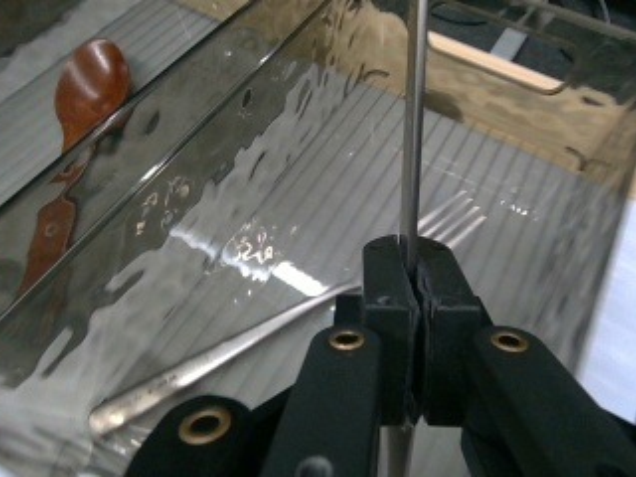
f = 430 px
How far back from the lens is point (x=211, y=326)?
210 mm, roughly.

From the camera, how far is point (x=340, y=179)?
Roughly 245 mm.

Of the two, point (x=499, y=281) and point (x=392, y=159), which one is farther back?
Point (x=392, y=159) is the more distant one.

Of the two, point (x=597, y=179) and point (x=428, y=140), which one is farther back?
Probably point (x=428, y=140).

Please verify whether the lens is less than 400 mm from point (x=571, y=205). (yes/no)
Yes

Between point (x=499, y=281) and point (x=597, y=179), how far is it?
The distance is about 67 mm.

